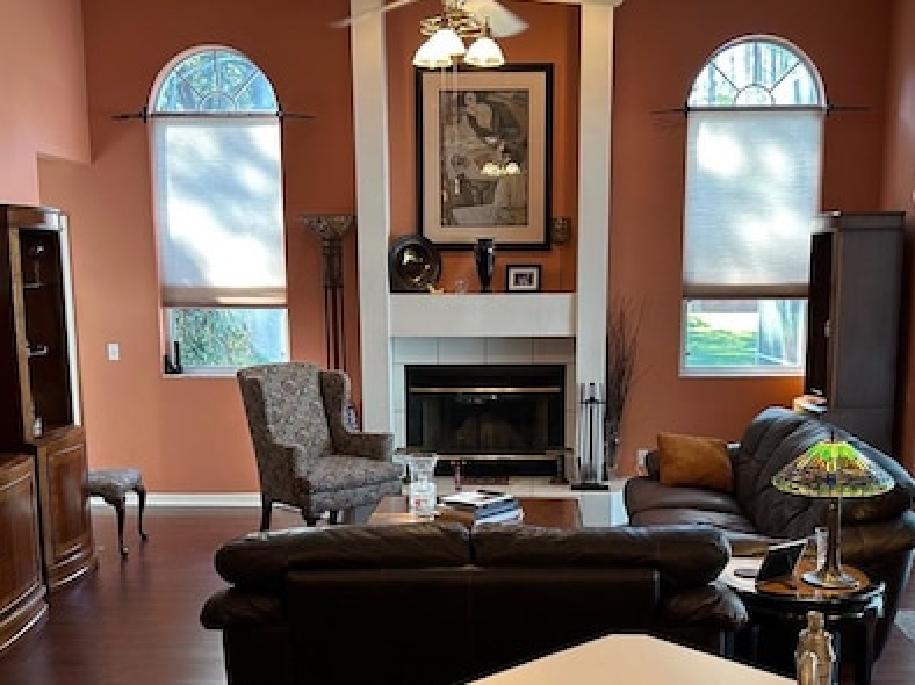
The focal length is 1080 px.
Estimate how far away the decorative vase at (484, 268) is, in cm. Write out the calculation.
Endpoints: (484, 237), (484, 292)
Actual size ≈ 36.8 cm
Size in pixels = 292 - 237 = 55 px
Distance = focal length * actual size / size in pixels = 1080 * 36.8 / 55 = 722.6 cm
